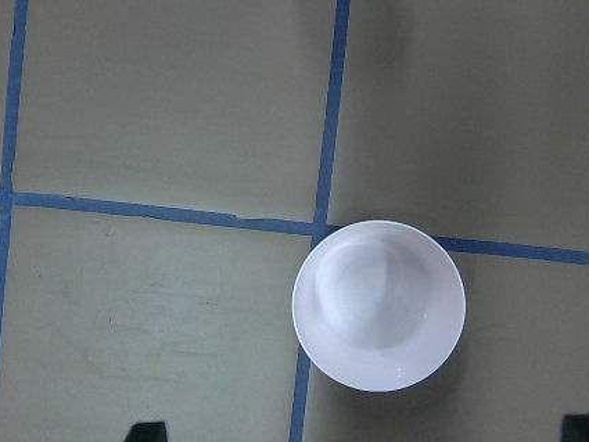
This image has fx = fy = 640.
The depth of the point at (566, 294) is 0.48 m.
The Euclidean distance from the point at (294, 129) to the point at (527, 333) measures 0.24 m.
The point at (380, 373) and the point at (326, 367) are 0.04 m apart.
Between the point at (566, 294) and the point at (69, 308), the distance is 0.38 m.
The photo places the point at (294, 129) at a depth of 0.48 m.
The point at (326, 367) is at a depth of 0.46 m.
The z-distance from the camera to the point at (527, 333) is 0.49 m.
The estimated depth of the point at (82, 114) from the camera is 0.49 m.
